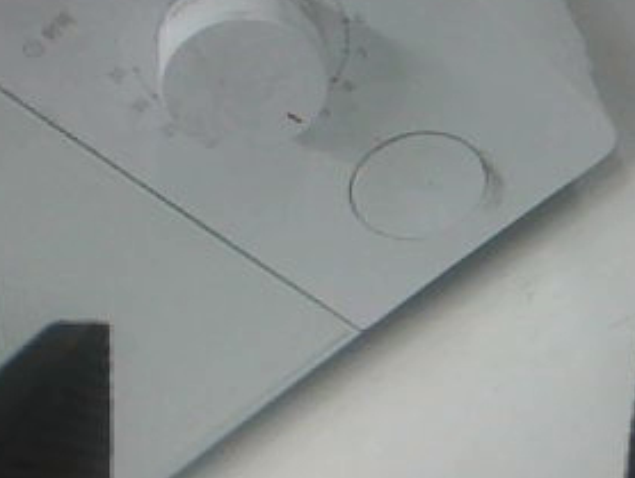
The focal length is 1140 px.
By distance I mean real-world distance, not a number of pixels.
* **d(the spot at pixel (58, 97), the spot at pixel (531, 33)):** 114 millimetres
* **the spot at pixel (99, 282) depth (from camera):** 306 millimetres
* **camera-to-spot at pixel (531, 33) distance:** 276 millimetres
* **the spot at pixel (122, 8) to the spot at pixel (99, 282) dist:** 85 millimetres
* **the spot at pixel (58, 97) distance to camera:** 265 millimetres
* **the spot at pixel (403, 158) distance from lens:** 284 millimetres
